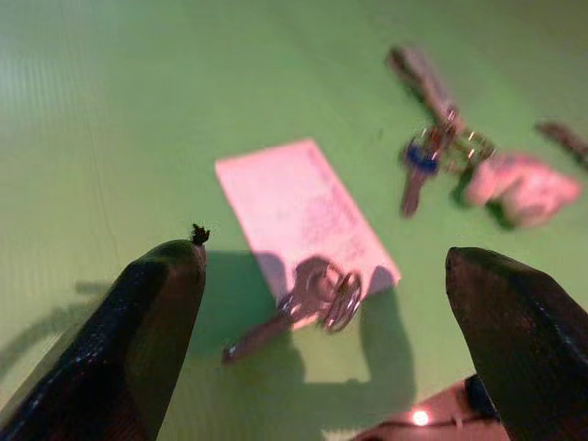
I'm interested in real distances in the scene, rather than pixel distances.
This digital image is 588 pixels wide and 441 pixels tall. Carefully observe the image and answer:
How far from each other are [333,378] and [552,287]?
0.267ft

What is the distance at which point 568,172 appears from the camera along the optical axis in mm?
213

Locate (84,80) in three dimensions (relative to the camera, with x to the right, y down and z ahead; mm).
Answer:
(-111, -73, 191)

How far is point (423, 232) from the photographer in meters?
0.171

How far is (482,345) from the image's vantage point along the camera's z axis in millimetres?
85

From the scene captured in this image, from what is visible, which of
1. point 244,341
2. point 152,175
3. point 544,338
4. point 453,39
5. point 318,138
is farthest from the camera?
point 453,39

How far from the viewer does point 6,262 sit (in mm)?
135

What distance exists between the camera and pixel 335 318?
140 mm

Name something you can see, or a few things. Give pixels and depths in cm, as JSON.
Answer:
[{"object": "small keys", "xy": [312, 304], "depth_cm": 14.2}, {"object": "white card", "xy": [299, 211], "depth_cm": 16.6}]

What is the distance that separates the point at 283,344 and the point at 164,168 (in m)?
0.094

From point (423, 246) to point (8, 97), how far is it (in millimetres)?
208

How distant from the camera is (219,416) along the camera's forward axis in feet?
0.388

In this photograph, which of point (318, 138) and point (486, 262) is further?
point (318, 138)

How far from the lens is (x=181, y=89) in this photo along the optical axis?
0.198 m

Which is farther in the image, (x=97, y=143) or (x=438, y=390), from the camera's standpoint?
(x=97, y=143)

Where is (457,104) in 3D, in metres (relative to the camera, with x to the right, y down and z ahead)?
(0.098, -0.072, 0.229)

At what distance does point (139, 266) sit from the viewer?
78 mm

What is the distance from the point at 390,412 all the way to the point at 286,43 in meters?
0.212
